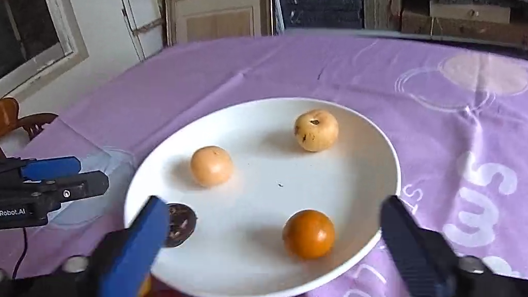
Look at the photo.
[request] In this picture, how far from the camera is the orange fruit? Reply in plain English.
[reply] That's 8.2 inches.
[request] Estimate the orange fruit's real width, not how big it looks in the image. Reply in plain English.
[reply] That'd be about 1.5 inches.
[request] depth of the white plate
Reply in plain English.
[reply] The white plate sits about 11.4 inches away.
